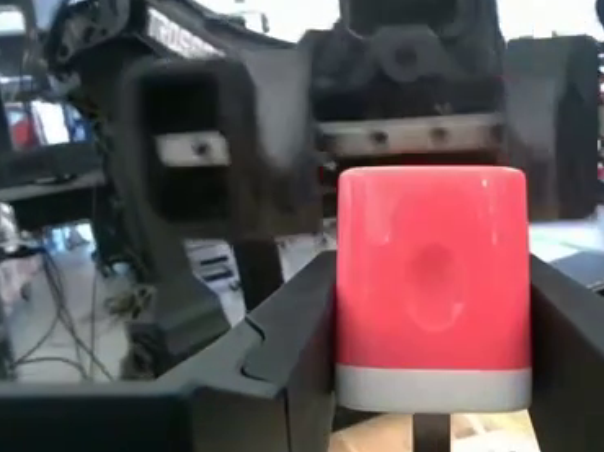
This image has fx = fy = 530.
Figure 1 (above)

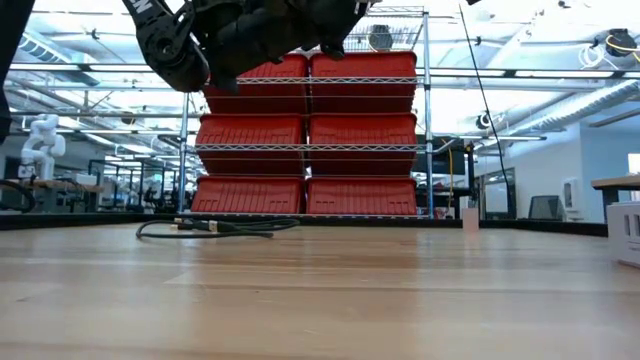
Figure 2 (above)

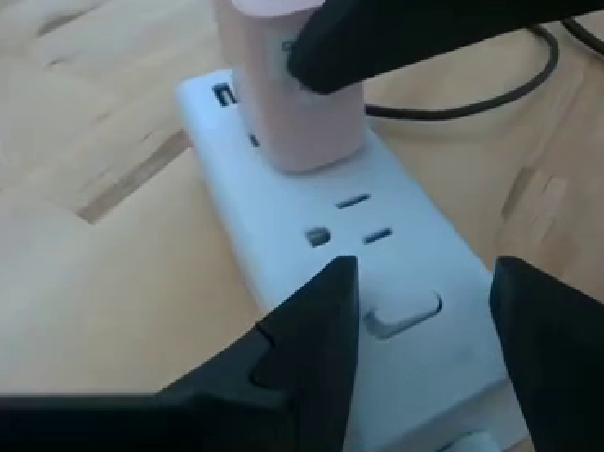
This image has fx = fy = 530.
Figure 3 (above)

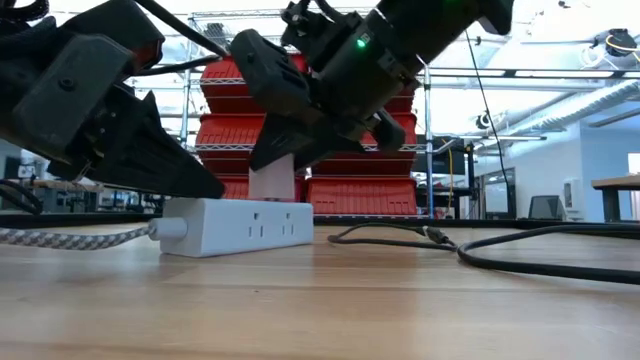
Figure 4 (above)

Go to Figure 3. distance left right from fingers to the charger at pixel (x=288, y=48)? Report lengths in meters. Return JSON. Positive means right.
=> {"right_m": -0.030}
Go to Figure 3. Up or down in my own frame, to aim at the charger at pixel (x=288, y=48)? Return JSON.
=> {"answer": "up"}
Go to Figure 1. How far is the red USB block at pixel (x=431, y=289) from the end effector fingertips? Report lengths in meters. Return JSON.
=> {"answer_m": 0.024}
